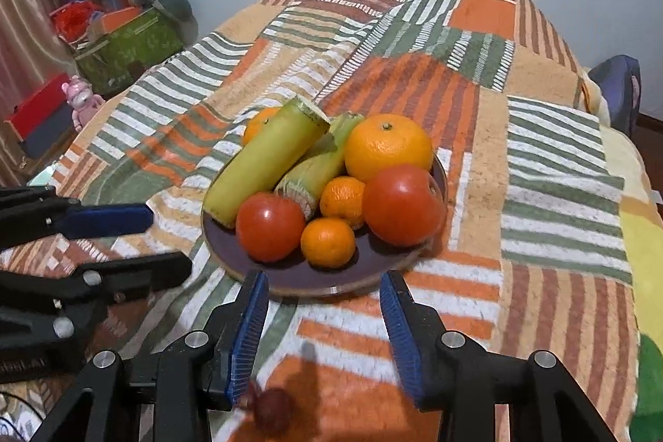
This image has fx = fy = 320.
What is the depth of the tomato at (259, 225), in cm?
21.0
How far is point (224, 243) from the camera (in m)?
0.225
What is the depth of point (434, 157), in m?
0.239
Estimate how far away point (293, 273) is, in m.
0.203
